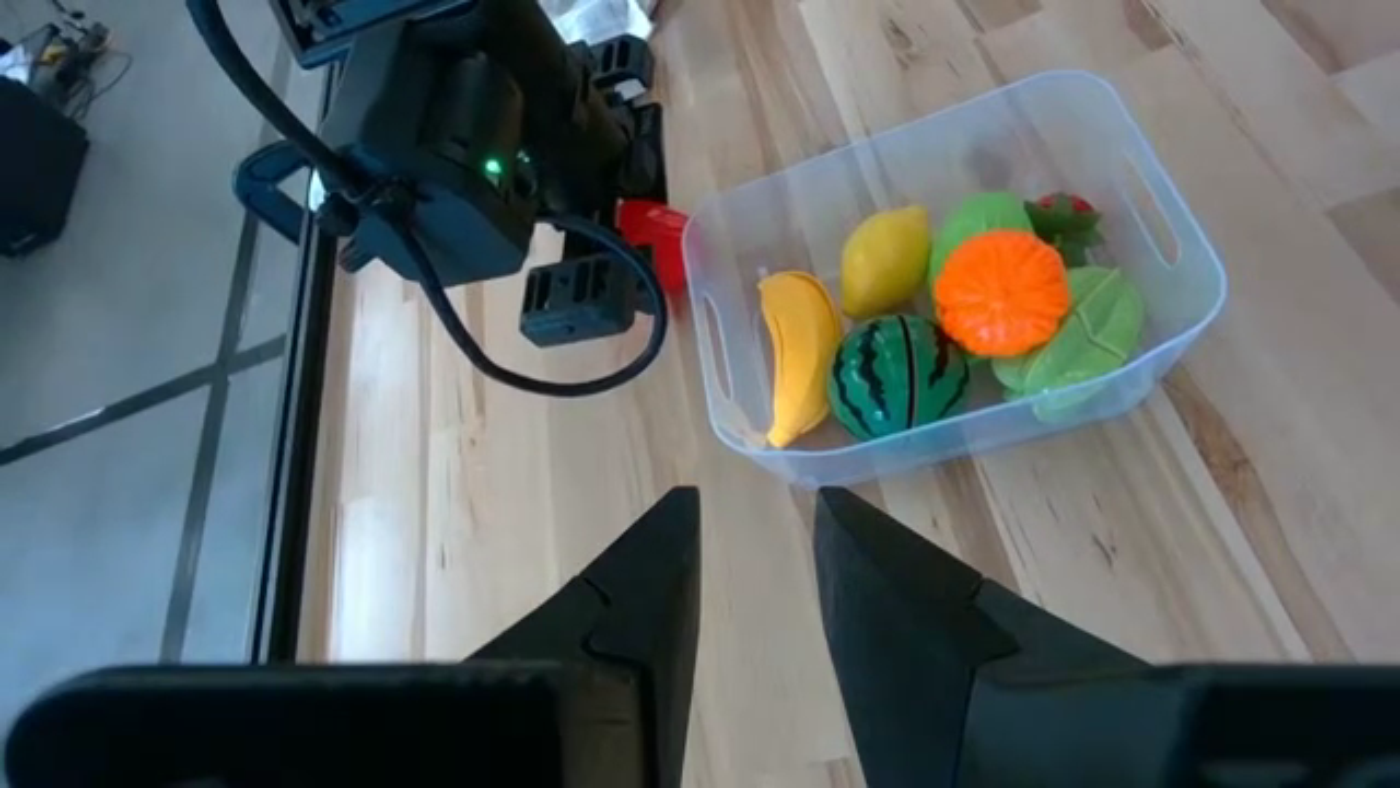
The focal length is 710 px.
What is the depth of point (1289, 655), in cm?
26.3
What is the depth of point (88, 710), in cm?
3.6
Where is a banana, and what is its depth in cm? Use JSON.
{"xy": [797, 355], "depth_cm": 33.7}
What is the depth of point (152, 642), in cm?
173.2
